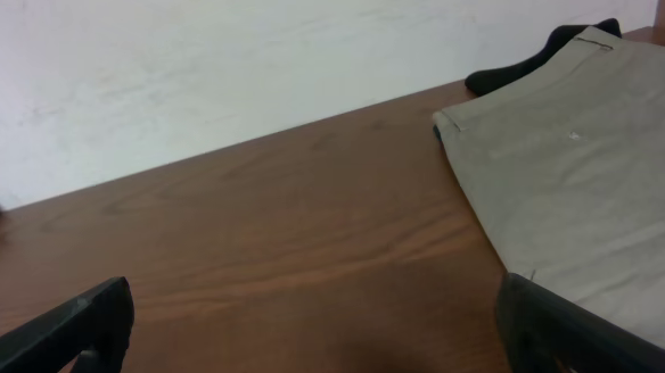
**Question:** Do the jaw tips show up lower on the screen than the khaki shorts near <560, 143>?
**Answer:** Yes.

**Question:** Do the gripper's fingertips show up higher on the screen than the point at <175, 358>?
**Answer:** Yes.

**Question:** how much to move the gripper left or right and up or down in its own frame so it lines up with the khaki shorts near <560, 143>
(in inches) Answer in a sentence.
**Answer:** To line the gripper up with the khaki shorts near <560, 143> in its own frame, it should move 8.7 in right and 1.6 in down.

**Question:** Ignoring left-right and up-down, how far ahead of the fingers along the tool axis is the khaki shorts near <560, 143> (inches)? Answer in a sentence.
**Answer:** The remaining forward travel before the fingers are even with the khaki shorts near <560, 143> is 9.3 in.

